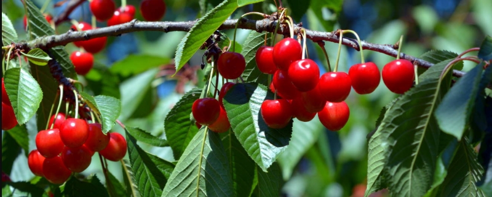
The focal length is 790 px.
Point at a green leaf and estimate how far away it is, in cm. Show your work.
Pixel: (254, 124)
Endpoints: (235, 84), (273, 161)
Span in pixels = √((273 − 235)² + (161 − 84)²) = 86 px
True span ≈ 5.0 cm
Distance = focal length × true span / span in pixels = 790 × 5.0 / 86 = 45.9 cm
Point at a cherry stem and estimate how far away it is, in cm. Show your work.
Pixel: (358, 42)
Endpoints: (350, 29), (365, 62)
Span in pixels = √((365 − 350)² + (62 − 29)²) = 36 px
True span ≈ 2.1 cm
Distance = focal length × true span / span in pixels = 790 × 2.1 / 36 = 46.1 cm
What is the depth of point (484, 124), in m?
0.42
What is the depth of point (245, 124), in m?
0.46
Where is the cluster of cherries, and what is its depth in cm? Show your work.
Pixel: (72, 147)
Endpoints: (27, 158), (122, 136)
Span in pixels = √((122 − 27)² + (158 − 136)²) = 98 px
True span ≈ 6.2 cm
Distance = focal length × true span / span in pixels = 790 × 6.2 / 98 = 50.0 cm
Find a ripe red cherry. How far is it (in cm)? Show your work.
Pixel: (398, 76)
Endpoints: (396, 93), (401, 59)
Span in pixels = √((401 − 396)² + (93 − 59)²) = 34 px
True span ≈ 1.9 cm
Distance = focal length × true span / span in pixels = 790 × 1.9 / 34 = 44.1 cm
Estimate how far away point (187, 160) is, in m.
0.49
